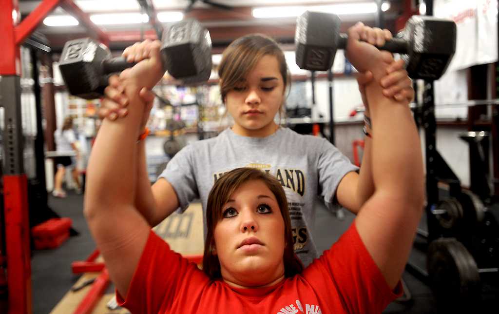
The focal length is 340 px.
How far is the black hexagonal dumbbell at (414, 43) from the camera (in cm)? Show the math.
Edge pixels: (294, 37), (455, 49)
True size ≈ 27.7 cm
Size in pixels = √((455 - 294)² + (49 - 37)²) = 161 px
Distance from the camera = focal length × true size / size in pixels = 340 × 27.7 / 161 = 58.5 cm
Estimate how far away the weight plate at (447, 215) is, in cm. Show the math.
Edge pixels: (449, 197), (448, 229)
True size ≈ 20.4 cm
Size in pixels = √((449 - 448)² + (229 - 197)²) = 32 px
Distance from the camera = focal length × true size / size in pixels = 340 × 20.4 / 32 = 216.7 cm
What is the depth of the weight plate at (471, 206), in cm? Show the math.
Edge pixels: (470, 190), (470, 223)
True size ≈ 20.4 cm
Size in pixels = 223 - 190 = 33 px
Distance from the camera = focal length × true size / size in pixels = 340 × 20.4 / 33 = 210.2 cm
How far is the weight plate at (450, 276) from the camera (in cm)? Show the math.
Edge pixels: (445, 237), (459, 313)
True size ≈ 39.9 cm
Size in pixels = √((459 - 445)² + (313 - 237)²) = 77 px
Distance from the camera = focal length × true size / size in pixels = 340 × 39.9 / 77 = 176.2 cm
